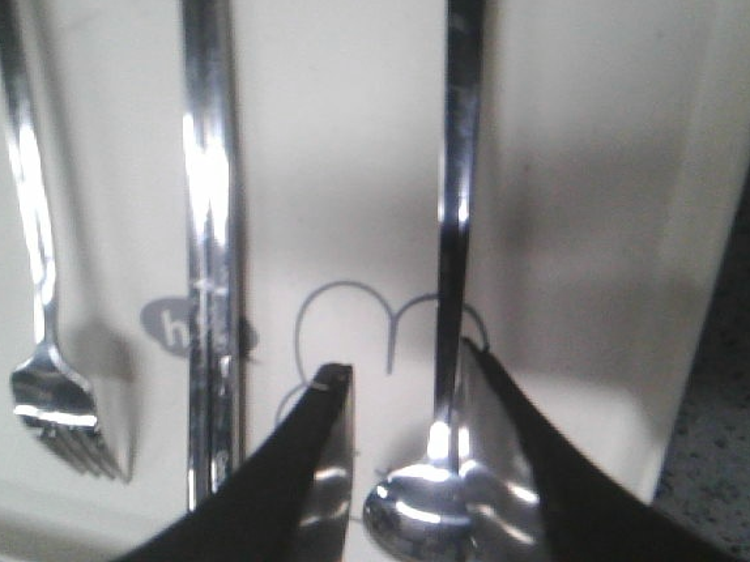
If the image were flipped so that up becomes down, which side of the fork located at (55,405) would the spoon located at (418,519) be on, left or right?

Right.

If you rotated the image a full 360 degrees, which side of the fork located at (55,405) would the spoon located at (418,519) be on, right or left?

Right.

